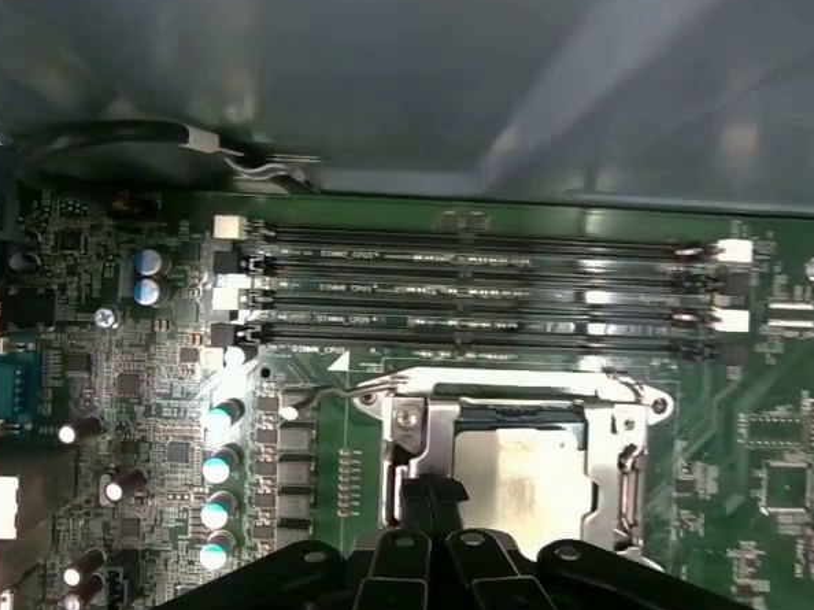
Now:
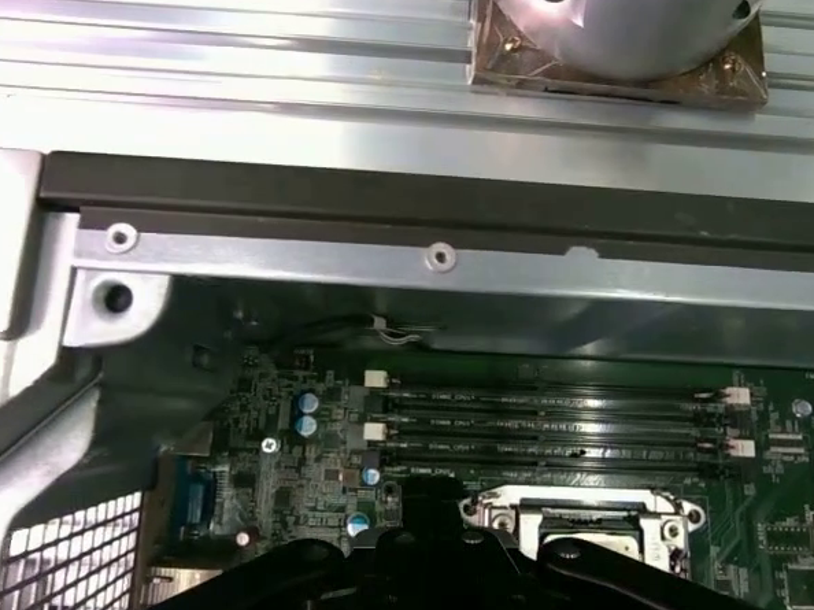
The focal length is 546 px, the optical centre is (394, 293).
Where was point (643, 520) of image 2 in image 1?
[590, 409]
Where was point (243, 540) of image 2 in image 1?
[67, 435]
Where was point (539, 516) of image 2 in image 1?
[456, 407]
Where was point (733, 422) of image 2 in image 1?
[724, 288]
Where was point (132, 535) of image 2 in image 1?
out of view
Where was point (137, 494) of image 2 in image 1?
out of view
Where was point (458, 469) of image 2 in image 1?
[354, 348]
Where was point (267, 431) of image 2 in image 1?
[103, 299]
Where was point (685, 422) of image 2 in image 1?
[661, 288]
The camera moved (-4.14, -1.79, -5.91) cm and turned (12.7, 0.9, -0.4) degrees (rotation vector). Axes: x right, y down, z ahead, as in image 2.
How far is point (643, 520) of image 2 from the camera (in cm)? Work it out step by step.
Same point in image 1: (590, 409)
Lens distortion: small
Without the rotation = (590, 409) rotated by (-12.7, -0.9, 0.4) degrees = (594, 544)
Disparity in x = 594 − 643 = -49 px
Pixels from centre = 594 − 394 = 200 px
Depth = (focal length × move right − pixels from centre × move ahead) ÷ disparity = (546 × (-4.14) − 200 × (-5.91)) ÷ (-49) = (-2260.44 − (-1182)) ÷ (-49) = -1078.44 ÷ (-49) = 22.0 cm
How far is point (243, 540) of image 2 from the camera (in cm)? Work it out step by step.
Same point in image 1: (67, 435)
Lens distortion: small
Without the rotation = (67, 435) rotated by (-12.7, -0.9, 0.4) degrees = (24, 574)
Disparity in x = 24 − 243 = -219 px
Pixels from centre = 24 − 394 = -370 px
Depth = (focal length × move right − pixels from centre × move ahead) ÷ disparity = (546 × (-4.14) − (-370) × (-5.91)) ÷ (-219) = (-2260.44 − 2186.7) ÷ (-219) = -4447.14 ÷ (-219) = 20.3 cm
